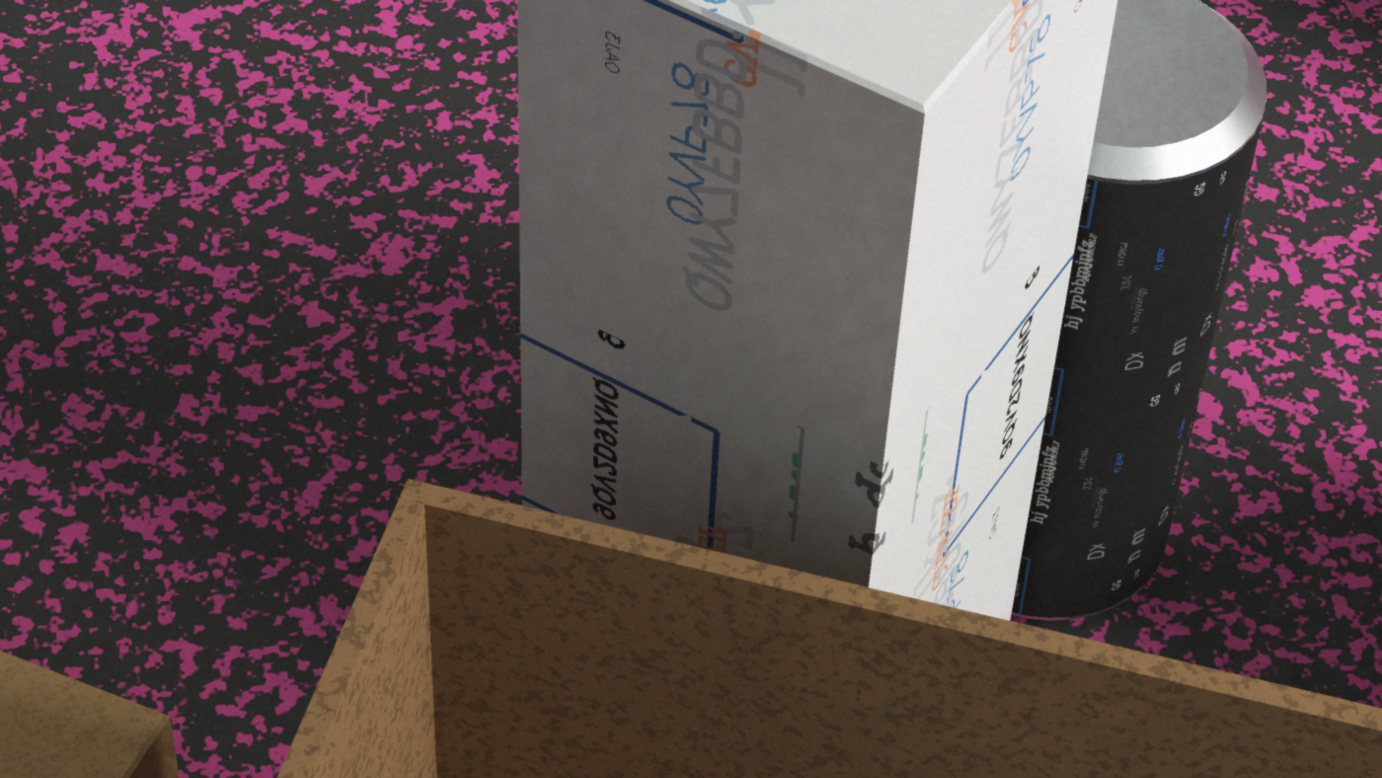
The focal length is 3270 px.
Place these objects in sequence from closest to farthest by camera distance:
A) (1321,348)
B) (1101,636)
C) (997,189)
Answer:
(997,189) < (1101,636) < (1321,348)

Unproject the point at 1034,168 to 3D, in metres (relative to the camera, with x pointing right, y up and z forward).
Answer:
(0.056, 0.036, 0.534)

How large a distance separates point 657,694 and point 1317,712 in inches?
4.38

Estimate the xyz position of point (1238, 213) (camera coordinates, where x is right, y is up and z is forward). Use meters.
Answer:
(0.100, 0.032, 0.597)

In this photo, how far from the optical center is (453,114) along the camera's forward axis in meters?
0.763

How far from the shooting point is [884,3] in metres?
0.486

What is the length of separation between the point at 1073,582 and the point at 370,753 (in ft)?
0.589

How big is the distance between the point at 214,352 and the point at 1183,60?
0.770ft

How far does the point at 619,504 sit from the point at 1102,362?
0.315 ft

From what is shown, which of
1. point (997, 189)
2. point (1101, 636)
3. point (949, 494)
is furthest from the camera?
point (1101, 636)

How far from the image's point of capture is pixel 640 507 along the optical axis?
0.577 m

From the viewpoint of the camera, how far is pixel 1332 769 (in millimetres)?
517

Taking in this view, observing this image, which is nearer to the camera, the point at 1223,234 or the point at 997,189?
the point at 997,189

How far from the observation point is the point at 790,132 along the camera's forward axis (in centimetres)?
49.0

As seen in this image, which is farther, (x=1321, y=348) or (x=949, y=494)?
(x=1321, y=348)

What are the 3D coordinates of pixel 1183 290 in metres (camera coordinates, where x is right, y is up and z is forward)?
(0.090, 0.018, 0.597)

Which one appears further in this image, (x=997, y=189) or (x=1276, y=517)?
(x=1276, y=517)

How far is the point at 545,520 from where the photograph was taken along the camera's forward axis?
52.8 cm

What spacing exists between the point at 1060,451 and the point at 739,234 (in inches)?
5.29

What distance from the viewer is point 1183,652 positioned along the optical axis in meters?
0.666

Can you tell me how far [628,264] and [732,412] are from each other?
1.24 inches

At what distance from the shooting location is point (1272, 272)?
0.738m

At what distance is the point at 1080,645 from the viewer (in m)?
0.515
